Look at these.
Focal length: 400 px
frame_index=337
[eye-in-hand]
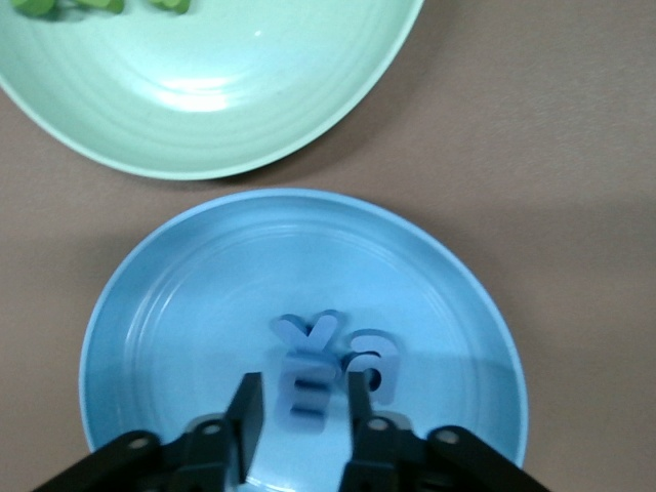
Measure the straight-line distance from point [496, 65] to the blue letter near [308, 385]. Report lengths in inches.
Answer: 6.6 inches.
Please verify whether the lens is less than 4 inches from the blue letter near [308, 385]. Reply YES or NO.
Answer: NO.
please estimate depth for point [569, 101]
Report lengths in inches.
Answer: 6.7 inches.
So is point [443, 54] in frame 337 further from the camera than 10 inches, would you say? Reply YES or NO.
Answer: NO.
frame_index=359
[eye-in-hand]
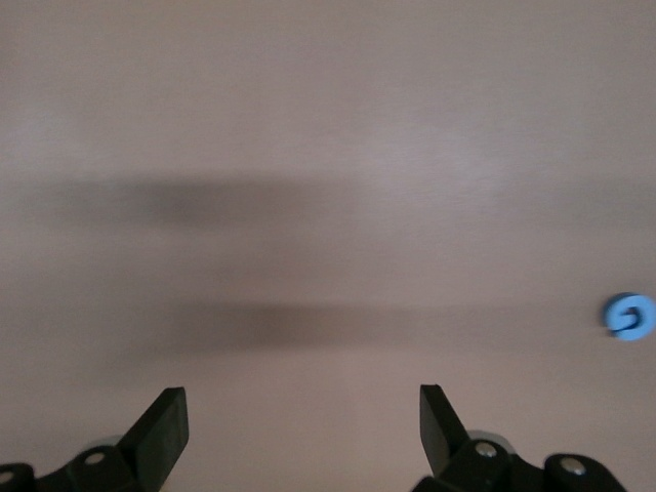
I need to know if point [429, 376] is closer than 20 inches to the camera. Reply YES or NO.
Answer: YES.
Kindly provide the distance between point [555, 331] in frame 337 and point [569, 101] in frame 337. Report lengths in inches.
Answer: 4.1 inches.
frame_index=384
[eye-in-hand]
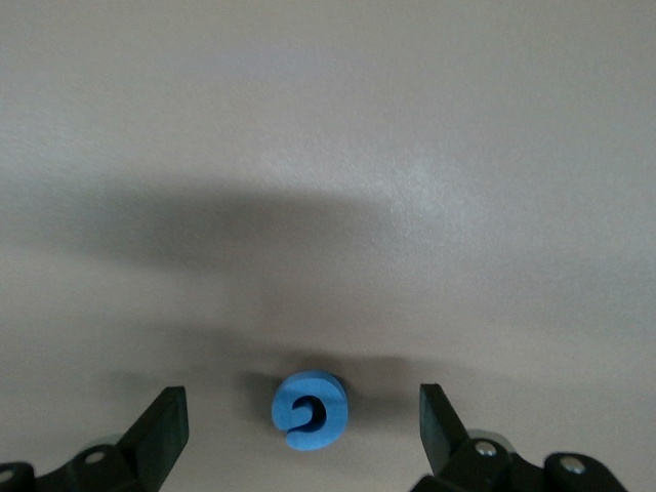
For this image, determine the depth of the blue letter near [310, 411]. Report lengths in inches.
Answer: 6.5 inches.
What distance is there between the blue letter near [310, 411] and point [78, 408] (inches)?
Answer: 3.9 inches.
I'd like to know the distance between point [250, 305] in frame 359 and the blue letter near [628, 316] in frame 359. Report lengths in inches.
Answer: 10.1 inches.
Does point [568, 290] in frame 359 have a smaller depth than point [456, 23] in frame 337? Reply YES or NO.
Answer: NO.
